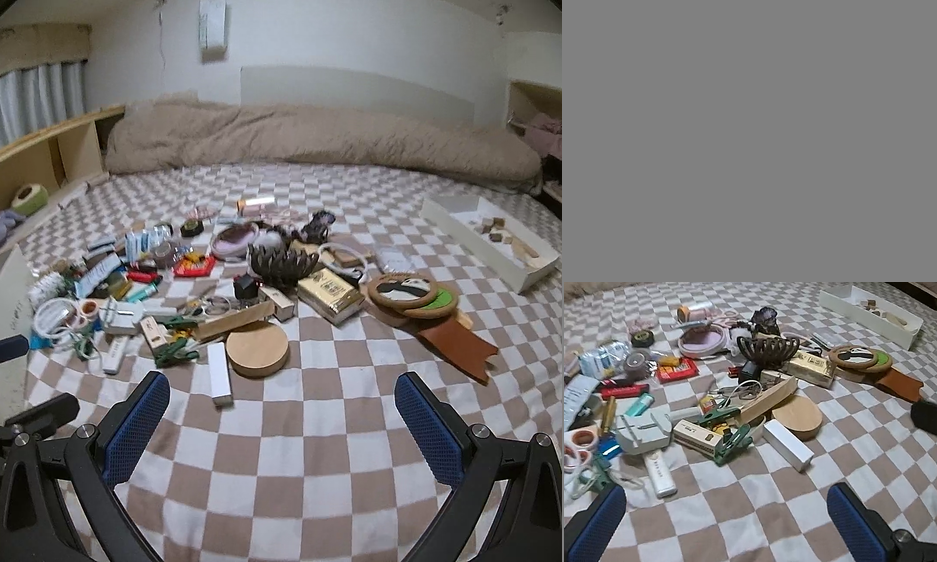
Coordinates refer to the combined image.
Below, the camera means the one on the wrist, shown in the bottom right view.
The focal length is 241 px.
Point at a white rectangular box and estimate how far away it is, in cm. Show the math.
Pixel: (788, 444)
Edge pixels: (765, 423), (809, 465)
Size in the image = sqrt((809 - 765)**2 + (465 - 423)**2) = 61 px
Actual size ~ 7.0 cm
Distance from the camera = focal length * actual size / size in the image = 241 * 7.0 / 61 = 27.7 cm
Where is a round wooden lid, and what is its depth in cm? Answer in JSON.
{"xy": [799, 412], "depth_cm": 29.7}
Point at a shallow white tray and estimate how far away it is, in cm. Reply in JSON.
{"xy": [871, 317], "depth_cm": 52.6}
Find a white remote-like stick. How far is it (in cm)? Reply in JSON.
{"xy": [659, 475], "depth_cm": 24.0}
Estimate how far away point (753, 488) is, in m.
0.237
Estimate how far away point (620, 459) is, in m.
0.262
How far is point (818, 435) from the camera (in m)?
0.289
